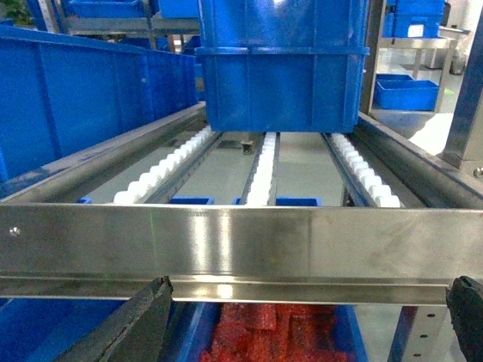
Prompt: how far r the fingers from the rail near <254, 242>
Give it in mm.
Response: Something like 202mm.

